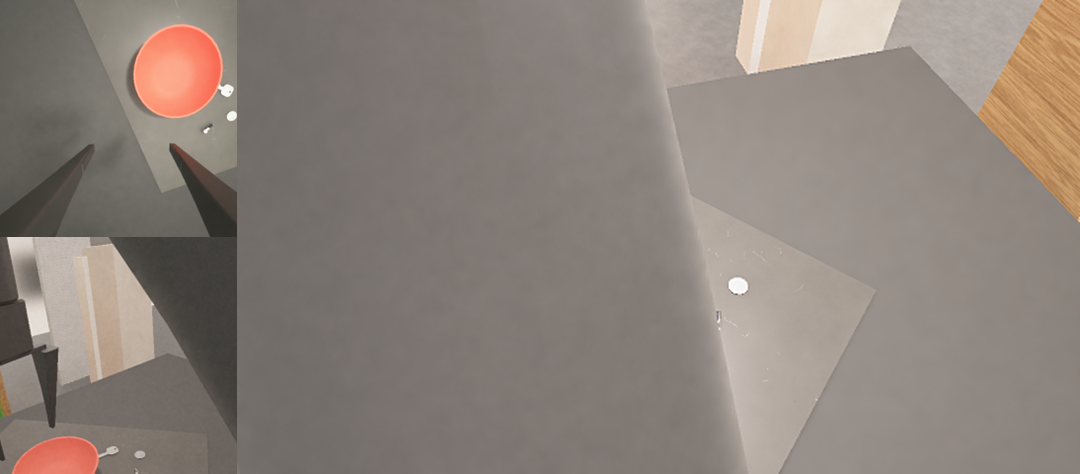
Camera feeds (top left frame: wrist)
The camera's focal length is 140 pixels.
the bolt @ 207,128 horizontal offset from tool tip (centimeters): right by 16.8
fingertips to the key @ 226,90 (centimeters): 26.3
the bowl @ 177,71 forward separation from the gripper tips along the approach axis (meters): 0.171
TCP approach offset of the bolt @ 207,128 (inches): 6.5
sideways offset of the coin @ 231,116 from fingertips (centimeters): right by 22.1
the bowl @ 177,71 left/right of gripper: right
